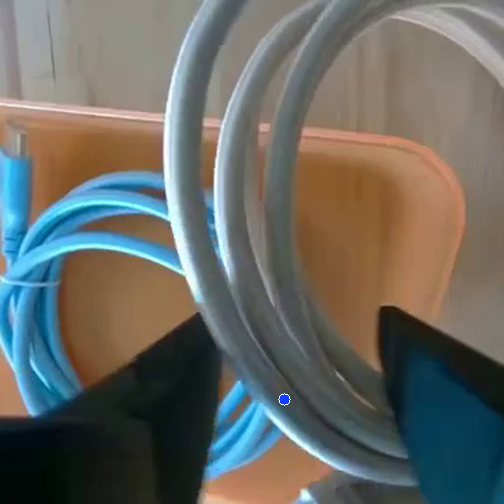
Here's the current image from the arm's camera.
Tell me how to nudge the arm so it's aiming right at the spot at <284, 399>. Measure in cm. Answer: 0.6 left; 0.4 down
